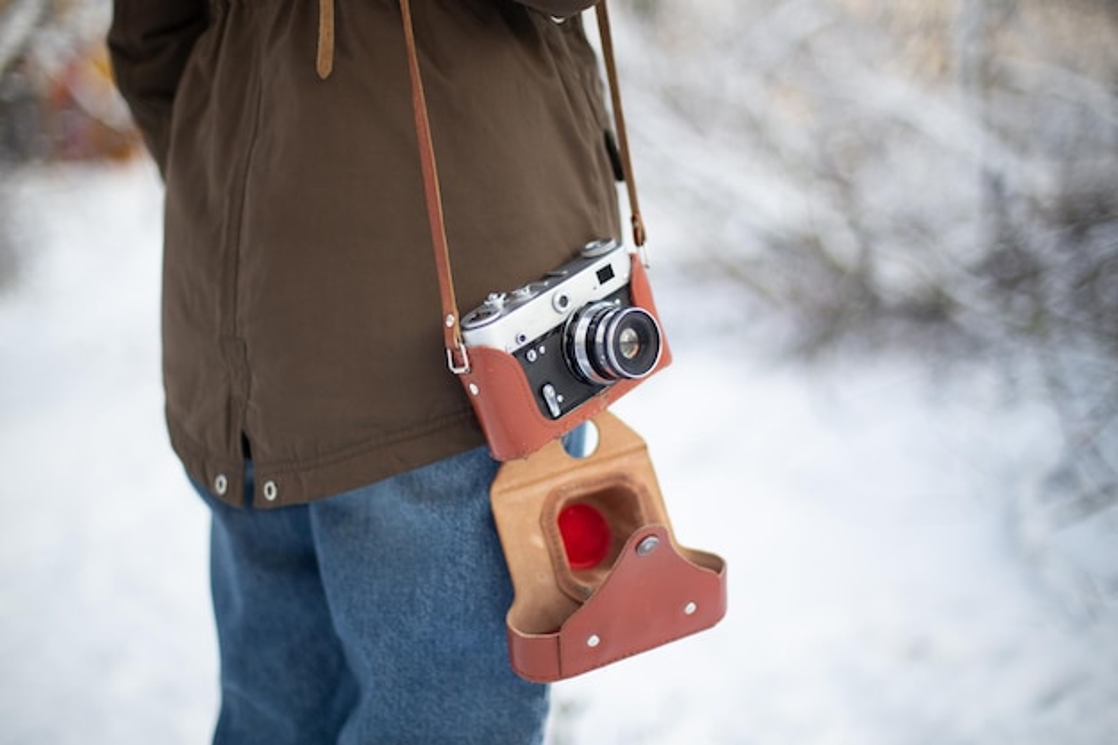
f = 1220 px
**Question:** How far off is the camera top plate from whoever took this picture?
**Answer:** 81.7 centimetres.

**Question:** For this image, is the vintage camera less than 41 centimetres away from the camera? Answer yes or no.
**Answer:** No.

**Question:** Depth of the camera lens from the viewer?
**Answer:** 80.8 centimetres.

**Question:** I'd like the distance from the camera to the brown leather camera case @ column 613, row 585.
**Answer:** 83.1 centimetres.

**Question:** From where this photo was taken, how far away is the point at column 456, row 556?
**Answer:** 85.2 centimetres.

